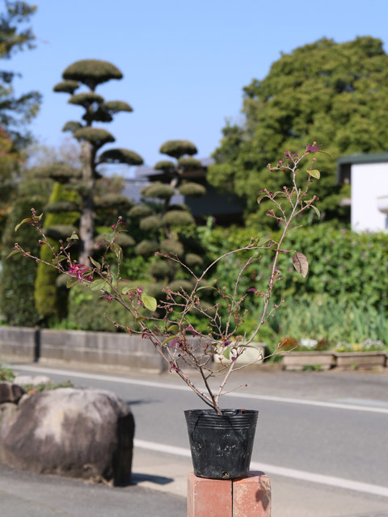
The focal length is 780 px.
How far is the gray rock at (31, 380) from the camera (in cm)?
801.6
